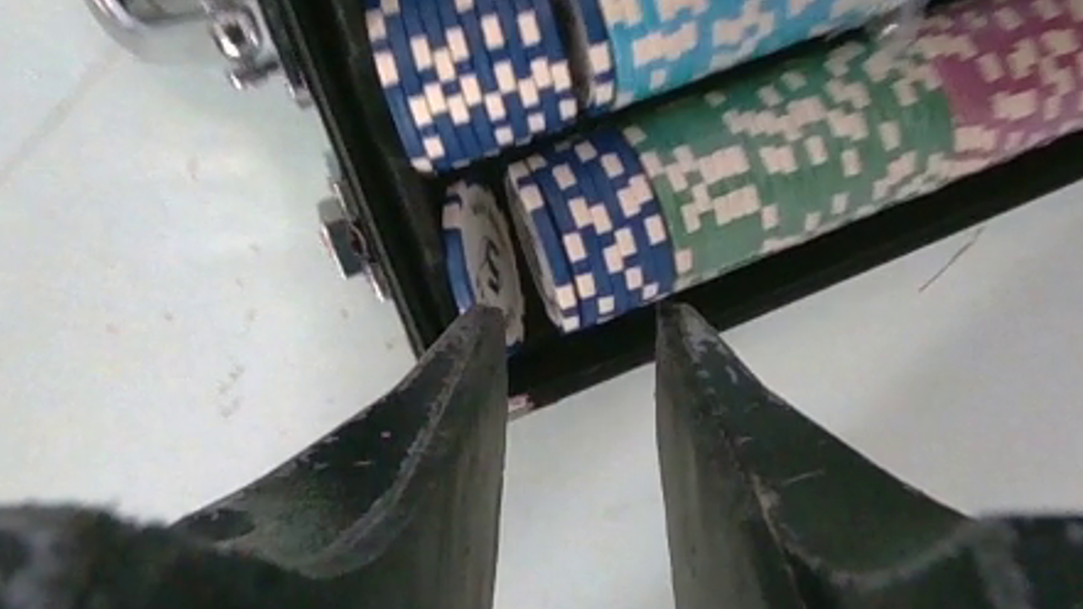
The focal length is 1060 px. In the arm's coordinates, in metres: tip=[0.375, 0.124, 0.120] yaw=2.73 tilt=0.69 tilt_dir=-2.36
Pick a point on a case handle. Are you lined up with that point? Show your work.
Case handle: at (136, 13)
Spot straight below the gripper: (479, 200)
Offset right in the picture ~ -0.063 m
Offset up in the picture ~ 0.037 m
Picture right, in the arm's axes = (cos(yaw), sin(yaw)) = (cos(2.73), sin(2.73)) = (-0.916, 0.400)
Picture up, in the arm's axes = (-sin(yaw), cos(yaw)) = (-0.400, -0.916)
Move = offset right * picture right + offset up * picture up = -0.063 * (-0.916, 0.400) + 0.037 * (-0.400, -0.916) = (0.043, -0.059) m
Target = tip + move = (0.375, 0.124) + (0.043, -0.059) = (0.418, 0.065) m
Distance to move = sqrt(0.043**2 + (-0.059)**2) = 0.073 m
Lined up (within 0.02 m)? 0.073 >= 0.02, so no
